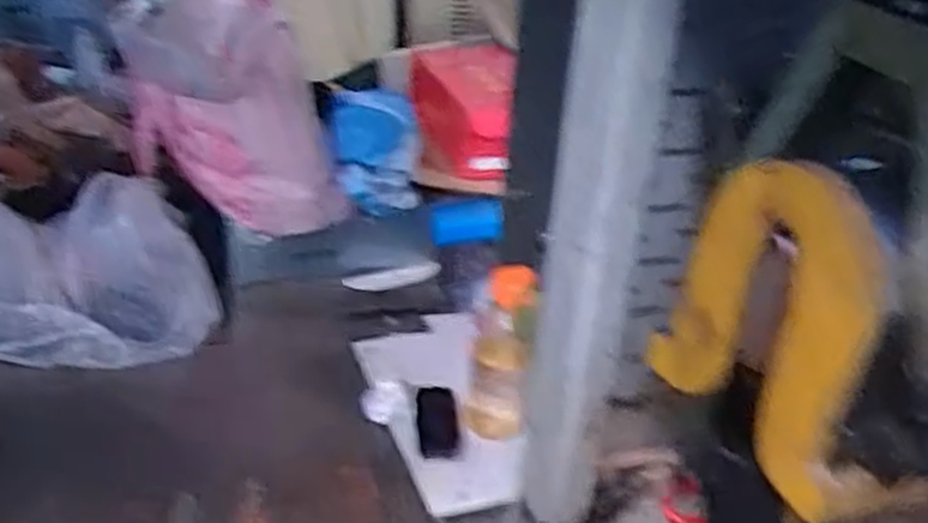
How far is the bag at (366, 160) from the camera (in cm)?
134.9
